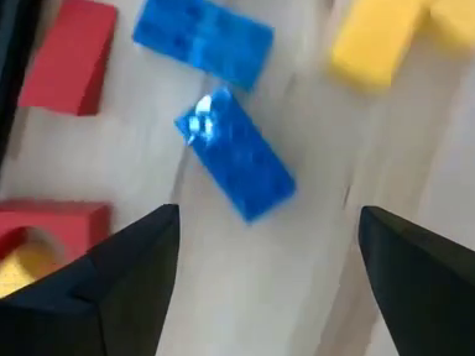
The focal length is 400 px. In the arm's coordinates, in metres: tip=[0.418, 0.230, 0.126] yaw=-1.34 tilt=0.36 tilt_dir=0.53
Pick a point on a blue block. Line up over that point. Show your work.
Blue block: pixel (239, 157)
Spot straight below the gripper: (276, 190)
Gap right in the picture: about -0.018 m
Gap up in the picture: about 0.018 m
Picture right, in the arm's axes = (cos(yaw), sin(yaw)) = (cos(-1.34), sin(-1.34)) = (0.229, -0.973)
Picture up, in the arm's axes = (-sin(yaw), cos(yaw)) = (0.973, 0.229)
Move = gap right * picture right + gap up * picture up = -0.018 * (0.229, -0.973) + 0.018 * (0.973, 0.229) = (0.013, 0.022) m
Target = tip + move = (0.418, 0.230) + (0.013, 0.022) = (0.431, 0.252) m
Distance to move = sqrt(0.013^2 + 0.022^2) = 0.026 m
Lined up to begin with (within 0.02 m)? 0.026 >= 0.02, so no
